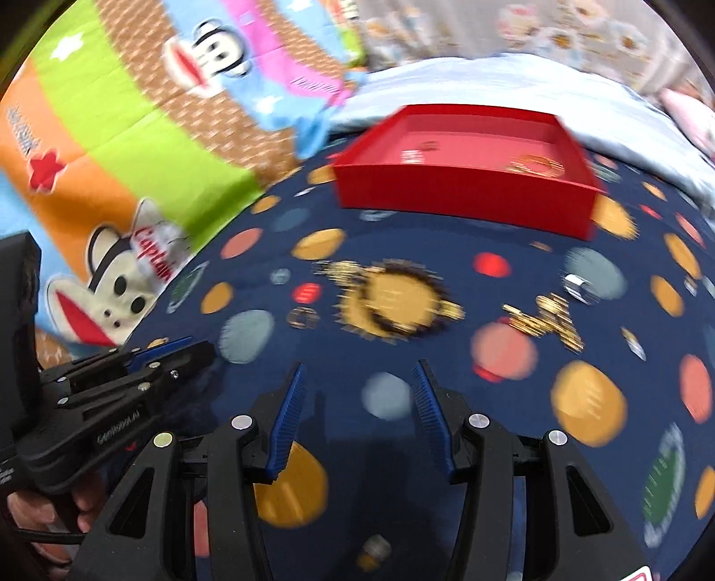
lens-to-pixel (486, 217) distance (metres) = 0.21
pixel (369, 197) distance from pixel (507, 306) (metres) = 0.16
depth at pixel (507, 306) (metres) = 0.16
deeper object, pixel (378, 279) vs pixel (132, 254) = pixel (132, 254)
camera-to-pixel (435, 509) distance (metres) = 0.10
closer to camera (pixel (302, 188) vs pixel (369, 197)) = pixel (369, 197)
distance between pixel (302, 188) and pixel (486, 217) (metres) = 0.24
